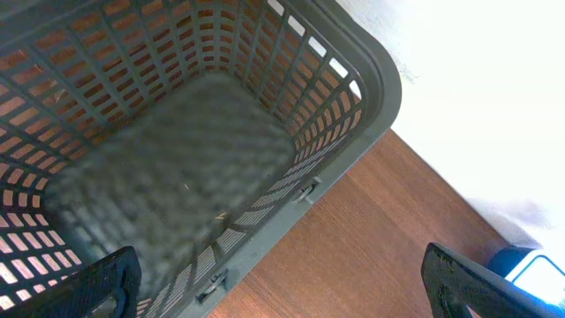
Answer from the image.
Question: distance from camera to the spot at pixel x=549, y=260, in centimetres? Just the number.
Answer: 49.3

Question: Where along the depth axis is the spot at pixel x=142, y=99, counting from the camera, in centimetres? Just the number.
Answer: 43.6

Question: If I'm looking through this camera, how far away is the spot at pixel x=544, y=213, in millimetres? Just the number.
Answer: 489

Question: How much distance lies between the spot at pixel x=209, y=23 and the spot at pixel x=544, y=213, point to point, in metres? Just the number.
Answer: 0.632

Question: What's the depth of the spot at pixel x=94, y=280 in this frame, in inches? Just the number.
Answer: 2.9

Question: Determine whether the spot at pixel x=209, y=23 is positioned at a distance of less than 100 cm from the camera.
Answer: Yes.

